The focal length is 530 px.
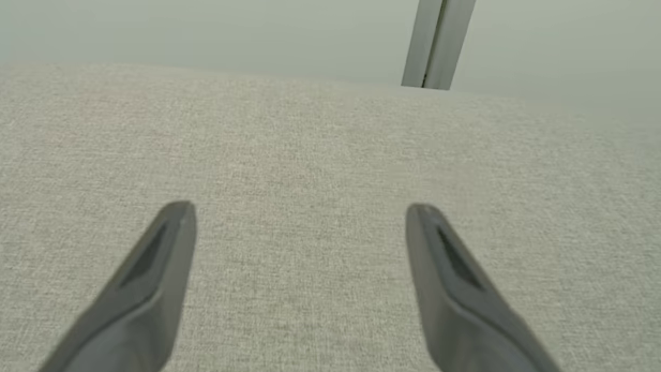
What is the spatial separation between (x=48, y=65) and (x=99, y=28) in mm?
334

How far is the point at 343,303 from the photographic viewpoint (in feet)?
0.794

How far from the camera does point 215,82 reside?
439 millimetres

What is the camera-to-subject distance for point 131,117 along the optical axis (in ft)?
1.181

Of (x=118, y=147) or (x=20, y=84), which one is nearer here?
(x=118, y=147)

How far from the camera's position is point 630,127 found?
0.463 meters

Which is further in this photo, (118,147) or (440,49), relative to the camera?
(440,49)

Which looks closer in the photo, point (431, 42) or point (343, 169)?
point (343, 169)

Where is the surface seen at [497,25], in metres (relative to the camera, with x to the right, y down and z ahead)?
(0.236, -0.229, 0.761)

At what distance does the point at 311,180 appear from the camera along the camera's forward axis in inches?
12.44

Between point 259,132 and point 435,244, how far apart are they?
27.8 centimetres

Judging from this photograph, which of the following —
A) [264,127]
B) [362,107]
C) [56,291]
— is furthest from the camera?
[362,107]

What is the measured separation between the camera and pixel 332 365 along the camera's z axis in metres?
0.216

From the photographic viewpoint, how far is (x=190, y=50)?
757 millimetres

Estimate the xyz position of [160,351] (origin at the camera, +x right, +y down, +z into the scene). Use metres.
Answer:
(-0.028, 0.027, 0.082)

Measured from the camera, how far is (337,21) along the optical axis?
74.6 cm

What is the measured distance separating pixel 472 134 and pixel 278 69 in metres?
0.442

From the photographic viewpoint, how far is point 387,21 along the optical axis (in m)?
0.750

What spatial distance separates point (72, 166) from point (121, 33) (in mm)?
506

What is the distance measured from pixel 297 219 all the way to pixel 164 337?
20.3cm

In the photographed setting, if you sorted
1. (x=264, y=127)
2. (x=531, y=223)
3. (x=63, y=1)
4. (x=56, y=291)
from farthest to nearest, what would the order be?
1. (x=63, y=1)
2. (x=264, y=127)
3. (x=531, y=223)
4. (x=56, y=291)

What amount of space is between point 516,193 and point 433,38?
49.0 cm

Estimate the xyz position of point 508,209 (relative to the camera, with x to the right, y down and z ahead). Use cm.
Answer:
(10.5, 1.4, 31.8)
